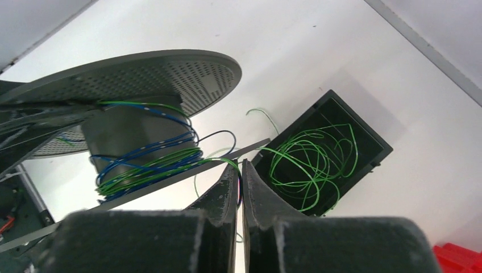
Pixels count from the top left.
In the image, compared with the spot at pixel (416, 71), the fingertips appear lower.
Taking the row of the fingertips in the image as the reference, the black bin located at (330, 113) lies above it.
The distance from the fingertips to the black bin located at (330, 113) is 286 millimetres.
